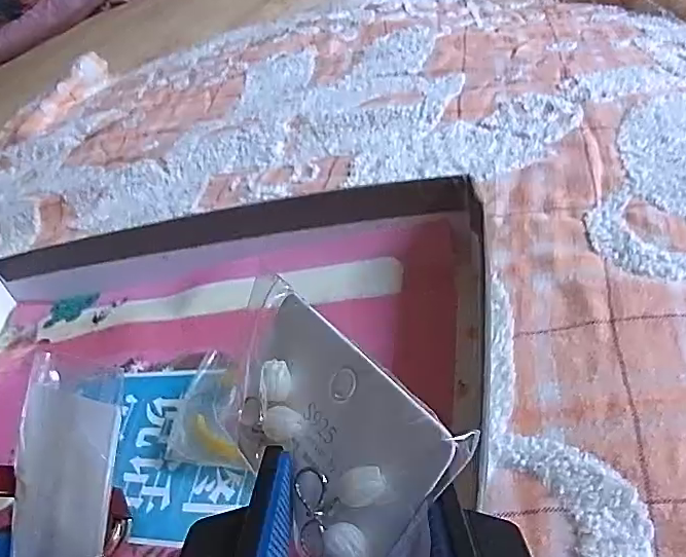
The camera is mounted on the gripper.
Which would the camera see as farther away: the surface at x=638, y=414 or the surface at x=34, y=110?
surface at x=34, y=110
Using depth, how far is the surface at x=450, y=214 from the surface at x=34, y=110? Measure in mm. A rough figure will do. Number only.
616
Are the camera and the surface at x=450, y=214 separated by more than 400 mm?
no
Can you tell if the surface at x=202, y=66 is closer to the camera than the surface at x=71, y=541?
no
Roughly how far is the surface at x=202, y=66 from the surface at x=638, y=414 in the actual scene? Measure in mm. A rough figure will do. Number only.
593
